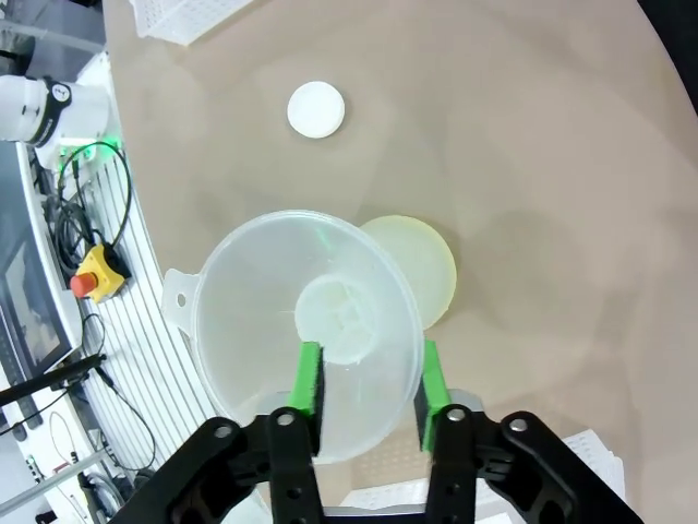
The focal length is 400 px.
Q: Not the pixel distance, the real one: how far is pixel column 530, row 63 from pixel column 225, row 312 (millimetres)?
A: Close to 318 mm.
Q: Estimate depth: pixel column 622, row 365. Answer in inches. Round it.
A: About 12 in from the camera.
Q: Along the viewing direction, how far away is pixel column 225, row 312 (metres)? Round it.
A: That's 0.16 m.
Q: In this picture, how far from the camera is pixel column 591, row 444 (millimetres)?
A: About 286 mm from the camera.
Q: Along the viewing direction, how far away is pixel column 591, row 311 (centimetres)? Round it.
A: Pixel column 591, row 311 sits about 30 cm away.
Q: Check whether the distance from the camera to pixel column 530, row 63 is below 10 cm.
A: No.
